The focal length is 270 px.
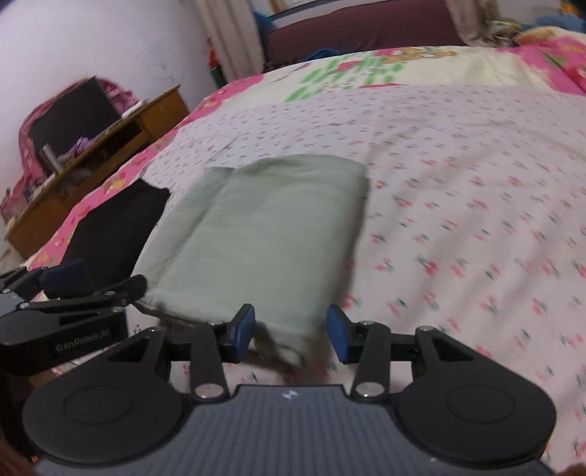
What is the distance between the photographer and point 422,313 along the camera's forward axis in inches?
6.92

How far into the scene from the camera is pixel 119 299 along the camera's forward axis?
0.143m

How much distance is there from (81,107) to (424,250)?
6.358 ft

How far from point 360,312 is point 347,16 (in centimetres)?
225.2

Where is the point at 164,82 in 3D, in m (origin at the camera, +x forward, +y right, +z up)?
(1.805, -1.032, 1.342)

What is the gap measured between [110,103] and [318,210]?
1.904 meters

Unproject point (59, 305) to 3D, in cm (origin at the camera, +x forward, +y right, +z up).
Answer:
(11.2, -13.1, -3.5)

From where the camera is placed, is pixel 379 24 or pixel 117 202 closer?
pixel 117 202

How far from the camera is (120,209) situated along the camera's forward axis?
0.401 metres

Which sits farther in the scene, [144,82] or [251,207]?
[144,82]

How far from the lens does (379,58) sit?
2.490 feet

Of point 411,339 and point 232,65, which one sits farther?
point 232,65

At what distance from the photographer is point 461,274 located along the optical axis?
0.181m

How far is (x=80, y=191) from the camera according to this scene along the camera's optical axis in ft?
3.472

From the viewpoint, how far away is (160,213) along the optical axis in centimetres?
41.1

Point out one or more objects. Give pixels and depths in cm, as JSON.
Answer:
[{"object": "wooden desk", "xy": [109, 154], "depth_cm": 127.2}]

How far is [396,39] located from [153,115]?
1739 millimetres

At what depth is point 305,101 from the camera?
590mm
